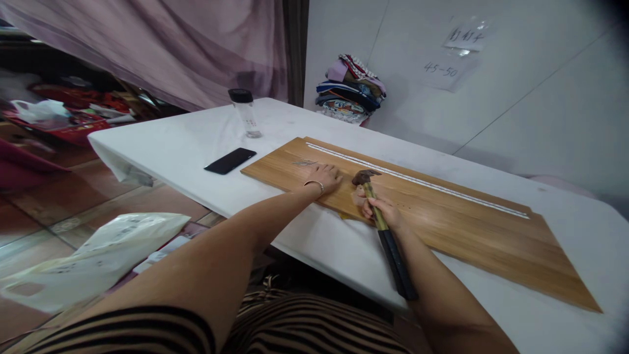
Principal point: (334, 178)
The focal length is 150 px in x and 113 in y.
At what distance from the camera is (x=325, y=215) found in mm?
399

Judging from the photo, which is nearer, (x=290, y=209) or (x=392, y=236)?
(x=290, y=209)

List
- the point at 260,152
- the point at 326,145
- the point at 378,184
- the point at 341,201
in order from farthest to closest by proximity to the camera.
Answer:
1. the point at 326,145
2. the point at 260,152
3. the point at 378,184
4. the point at 341,201

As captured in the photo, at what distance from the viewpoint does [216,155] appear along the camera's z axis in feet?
1.678

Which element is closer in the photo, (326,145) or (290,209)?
(290,209)

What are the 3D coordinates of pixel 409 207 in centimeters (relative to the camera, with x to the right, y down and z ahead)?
(21.6, 11.2, 43.7)

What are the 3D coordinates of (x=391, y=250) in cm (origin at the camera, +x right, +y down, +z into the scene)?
(11.5, 19.2, 30.4)

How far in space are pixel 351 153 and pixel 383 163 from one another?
0.130 metres

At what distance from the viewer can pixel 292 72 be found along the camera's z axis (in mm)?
1573

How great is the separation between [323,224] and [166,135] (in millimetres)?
731

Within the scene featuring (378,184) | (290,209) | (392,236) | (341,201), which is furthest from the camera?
(378,184)

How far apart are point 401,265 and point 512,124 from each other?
1.423m

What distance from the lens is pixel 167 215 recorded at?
513mm

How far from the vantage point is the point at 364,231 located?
0.381 meters

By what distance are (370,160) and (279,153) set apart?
1.091 ft

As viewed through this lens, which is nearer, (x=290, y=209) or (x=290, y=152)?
(x=290, y=209)

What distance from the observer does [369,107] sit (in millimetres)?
1046

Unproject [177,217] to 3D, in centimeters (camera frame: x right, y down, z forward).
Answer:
(-51.9, 17.8, 50.7)

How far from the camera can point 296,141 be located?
2.010 ft

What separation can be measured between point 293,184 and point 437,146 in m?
1.238

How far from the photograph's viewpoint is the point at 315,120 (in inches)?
31.92

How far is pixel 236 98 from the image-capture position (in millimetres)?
482

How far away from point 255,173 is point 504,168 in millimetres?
1686
